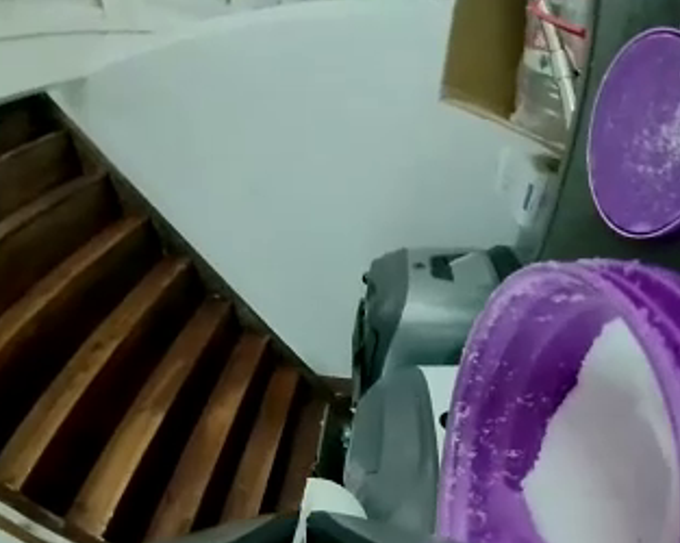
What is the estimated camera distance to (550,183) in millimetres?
758

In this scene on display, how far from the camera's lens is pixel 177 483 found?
93.4 cm

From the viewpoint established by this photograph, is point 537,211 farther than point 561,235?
Yes

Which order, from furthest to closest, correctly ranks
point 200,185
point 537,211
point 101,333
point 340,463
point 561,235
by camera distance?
point 200,185, point 101,333, point 537,211, point 340,463, point 561,235

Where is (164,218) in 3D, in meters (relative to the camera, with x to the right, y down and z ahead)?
(-0.784, -0.268, 1.392)

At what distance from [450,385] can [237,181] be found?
1.142m

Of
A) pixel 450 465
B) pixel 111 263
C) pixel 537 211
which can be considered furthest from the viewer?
pixel 111 263

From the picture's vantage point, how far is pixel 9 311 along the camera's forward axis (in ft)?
2.474

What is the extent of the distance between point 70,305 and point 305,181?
3.192 ft

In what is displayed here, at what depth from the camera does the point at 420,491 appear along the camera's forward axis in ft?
1.156

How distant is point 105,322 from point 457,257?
50.35 inches

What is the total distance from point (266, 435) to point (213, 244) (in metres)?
0.923

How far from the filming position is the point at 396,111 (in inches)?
46.08

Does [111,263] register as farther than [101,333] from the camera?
Yes

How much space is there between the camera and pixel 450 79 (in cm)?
69.5

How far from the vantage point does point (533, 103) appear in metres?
0.700

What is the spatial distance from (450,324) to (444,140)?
695mm

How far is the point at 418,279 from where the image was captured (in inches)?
39.52

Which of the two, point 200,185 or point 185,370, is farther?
point 200,185

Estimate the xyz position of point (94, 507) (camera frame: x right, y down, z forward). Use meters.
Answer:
(-0.730, 0.661, 0.645)

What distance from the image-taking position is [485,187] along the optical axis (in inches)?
49.55

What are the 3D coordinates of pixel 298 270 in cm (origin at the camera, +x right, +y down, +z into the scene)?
(-18.5, -0.8, 148.7)

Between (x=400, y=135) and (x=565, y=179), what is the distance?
0.935m
